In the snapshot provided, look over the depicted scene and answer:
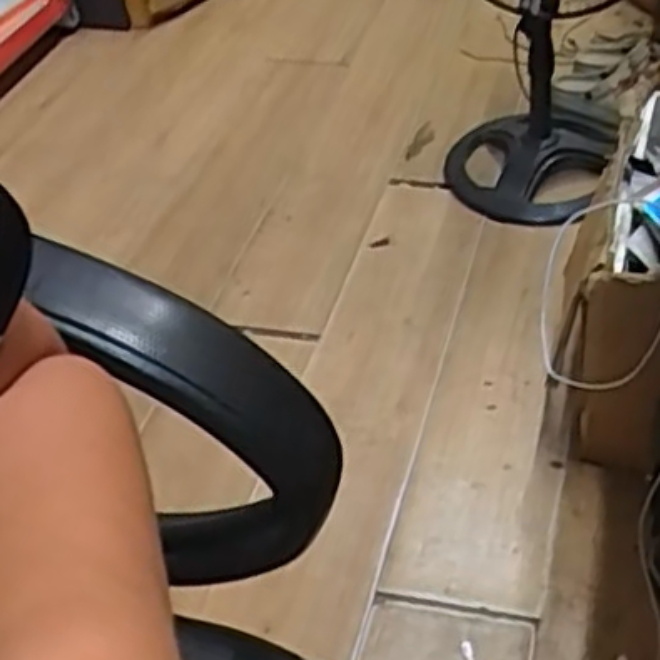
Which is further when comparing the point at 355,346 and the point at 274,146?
the point at 274,146

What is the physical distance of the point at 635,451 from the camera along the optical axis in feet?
3.545

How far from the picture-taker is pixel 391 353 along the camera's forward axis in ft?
4.138

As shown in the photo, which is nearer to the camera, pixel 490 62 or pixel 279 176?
pixel 279 176

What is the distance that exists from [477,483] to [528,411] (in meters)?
0.115

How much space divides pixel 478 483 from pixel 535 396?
136 mm

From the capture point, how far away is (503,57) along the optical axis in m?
1.923

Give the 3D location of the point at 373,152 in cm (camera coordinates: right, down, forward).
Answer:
(7.8, -31.6, 173.6)

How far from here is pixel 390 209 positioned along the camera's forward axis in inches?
64.71

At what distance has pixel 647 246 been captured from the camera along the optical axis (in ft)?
3.435

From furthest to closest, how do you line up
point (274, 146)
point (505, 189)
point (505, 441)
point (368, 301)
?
1. point (274, 146)
2. point (505, 189)
3. point (368, 301)
4. point (505, 441)

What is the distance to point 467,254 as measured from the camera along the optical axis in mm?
1530

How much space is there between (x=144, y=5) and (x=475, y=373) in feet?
4.178

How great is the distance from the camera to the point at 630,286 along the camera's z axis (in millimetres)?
972

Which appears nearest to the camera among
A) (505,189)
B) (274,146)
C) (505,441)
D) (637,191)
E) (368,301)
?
(637,191)

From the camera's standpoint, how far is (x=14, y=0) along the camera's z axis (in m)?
2.167

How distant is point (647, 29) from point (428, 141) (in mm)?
586

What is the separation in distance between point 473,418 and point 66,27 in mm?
1409

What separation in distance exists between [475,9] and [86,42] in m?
0.843

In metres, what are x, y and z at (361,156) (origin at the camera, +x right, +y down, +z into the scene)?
(0.057, -0.309, 1.735)

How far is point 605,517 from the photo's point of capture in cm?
114.7

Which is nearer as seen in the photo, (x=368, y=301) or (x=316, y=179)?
(x=368, y=301)

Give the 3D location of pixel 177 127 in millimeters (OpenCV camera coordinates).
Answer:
(-291, -391, 1921)
